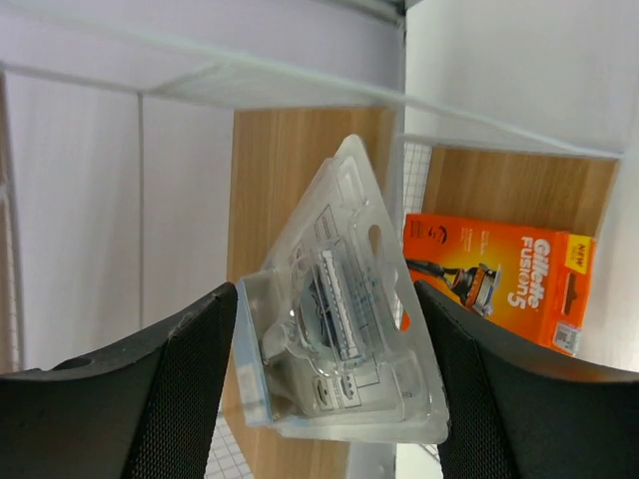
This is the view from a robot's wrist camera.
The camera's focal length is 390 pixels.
### From where this photo was taken, how far away is pixel (445,196), in cm? Roughly is fine. Return JSON.
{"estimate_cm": 44}

### How far away from the viewer does pixel (432,352) sit, in cm? Roughly is fine. Return JSON.
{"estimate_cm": 10}

### If I'm looking through this camera, how far away is pixel (105,194), in cm? Roughly is fine. Return JSON.
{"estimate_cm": 38}

### Kindly provide the distance between pixel (445,196) and pixel (432,352). I need it in cm. Roughly is fine. Return JSON.
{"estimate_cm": 36}

### distance from camera to pixel (124,396), in cm? Roughly is fine. Return JSON.
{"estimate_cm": 7}

### does pixel (251,210) exceed 50 cm in distance from the camera
Return JSON.
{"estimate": false}

### Order pixel (529,311) and pixel (219,139) by distance to the camera: which is closest? Return JSON.
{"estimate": "pixel (529,311)"}

### Pixel (124,396) and pixel (105,194): distance, in cm? Roughly is fine. Return JSON.
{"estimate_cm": 36}

